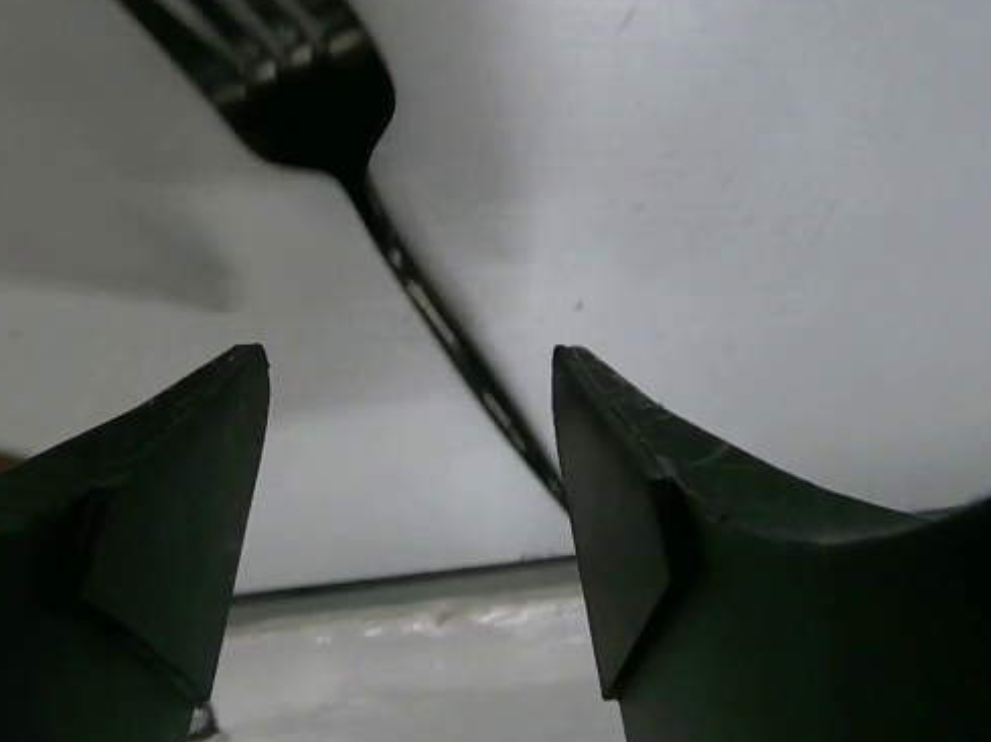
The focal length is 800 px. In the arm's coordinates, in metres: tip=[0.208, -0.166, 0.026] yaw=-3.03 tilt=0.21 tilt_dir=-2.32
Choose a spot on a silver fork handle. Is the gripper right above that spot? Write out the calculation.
Silver fork handle: at (444, 325)
Spot straight below the gripper: (393, 302)
Gap right in the image ≈ 0.010 m
Gap up in the image ≈ -0.008 m
Image right, in the arm's axes = (cos(yaw), sin(yaw)) = (cos(-3.03), sin(-3.03)) = (-0.994, -0.111)
Image up, in the arm's axes = (-sin(yaw), cos(yaw)) = (0.111, -0.994)
Move = gap right * image right + gap up * image up = 0.010 * (-0.994, -0.111) + (-0.008) * (0.111, -0.994) = (-0.011, 0.007) m
Goal = tip + move = (0.208, -0.166) + (-0.011, 0.007) = (0.197, -0.159) m
Length of the move = sqrt((-0.011)^2 + 0.007^2) = 0.013 m
Lined up (within 0.02 m)? 0.013 < 0.02, so yes
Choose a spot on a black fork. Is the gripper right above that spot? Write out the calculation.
Black fork: at (296, 80)
Spot straight below the gripper: (393, 302)
Gap right in the image ≈ -0.013 m
Gap up in the image ≈ 0.054 m
Image right, in the arm's axes = (cos(yaw), sin(yaw)) = (cos(-3.03), sin(-3.03)) = (-0.994, -0.111)
Image up, in the arm's axes = (-sin(yaw), cos(yaw)) = (0.111, -0.994)
Move = gap right * image right + gap up * image up = -0.013 * (-0.994, -0.111) + 0.054 * (0.111, -0.994) = (0.019, -0.052) m
Goal = tip + move = (0.208, -0.166) + (0.019, -0.052) = (0.227, -0.218) m
Length of the move = sqrt(0.019^2 + (-0.052)^2) = 0.055 m
Lined up (within 0.02 m)? 0.055 >= 0.02, so no
